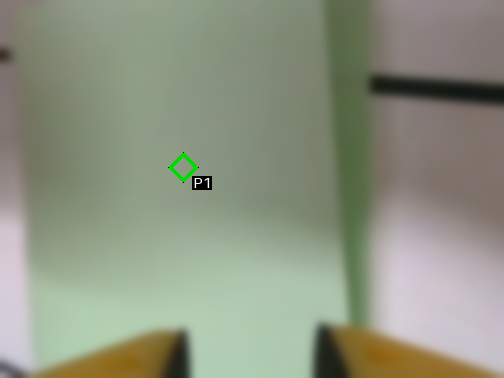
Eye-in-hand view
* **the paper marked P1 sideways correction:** Left by 1.6 cm.
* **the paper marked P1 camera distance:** 14.6 cm.
